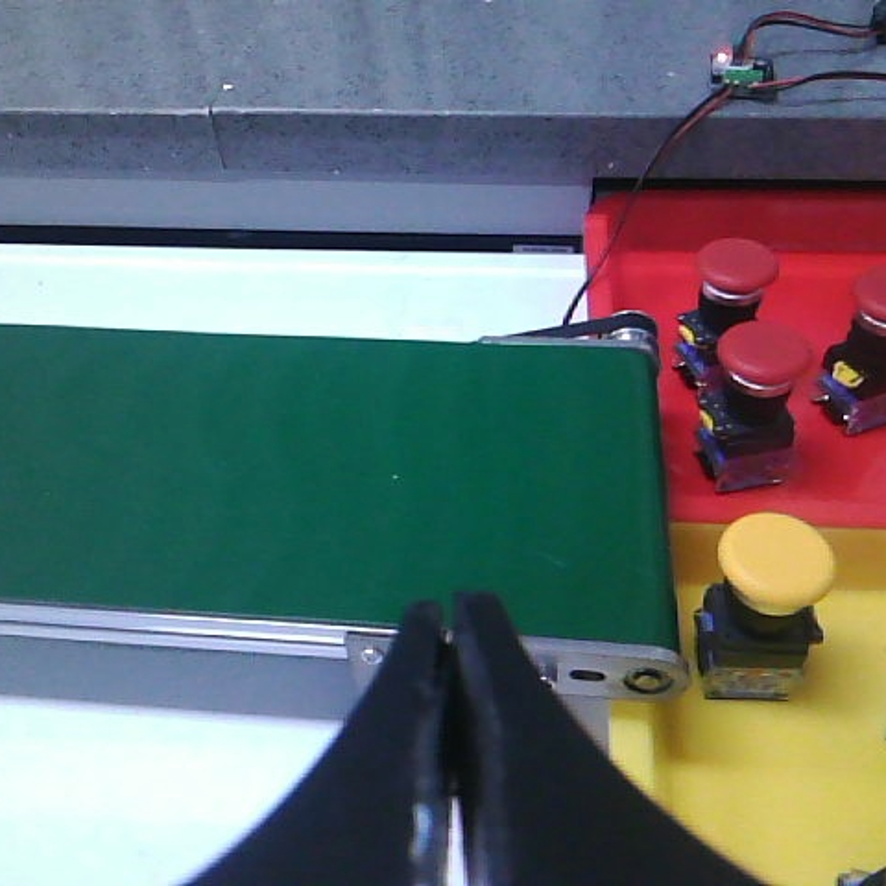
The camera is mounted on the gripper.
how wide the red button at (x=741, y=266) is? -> 3.5 centimetres.
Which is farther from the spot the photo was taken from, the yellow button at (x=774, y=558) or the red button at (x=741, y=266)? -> The red button.
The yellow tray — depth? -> 32.8 centimetres.
